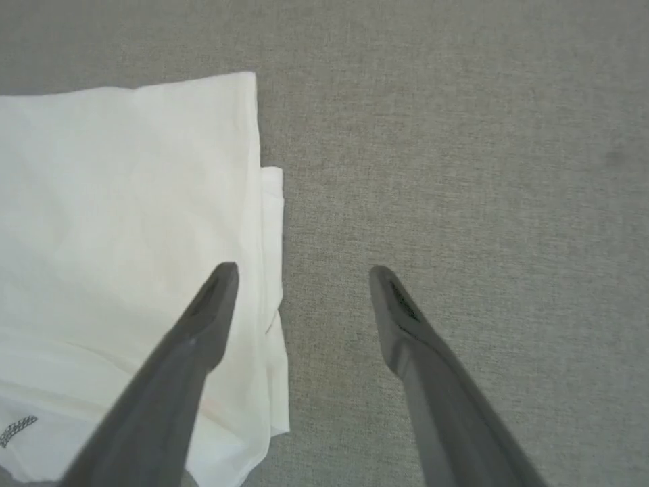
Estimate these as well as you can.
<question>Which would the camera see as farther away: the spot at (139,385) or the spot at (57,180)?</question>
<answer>The spot at (57,180)</answer>
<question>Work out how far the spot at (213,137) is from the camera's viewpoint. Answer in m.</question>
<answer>Approx. 0.177 m</answer>
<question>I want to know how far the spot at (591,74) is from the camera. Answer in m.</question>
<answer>Approx. 0.185 m</answer>
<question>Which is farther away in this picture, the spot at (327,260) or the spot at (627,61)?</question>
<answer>The spot at (627,61)</answer>
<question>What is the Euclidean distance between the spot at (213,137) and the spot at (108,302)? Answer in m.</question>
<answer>Approx. 0.104 m</answer>
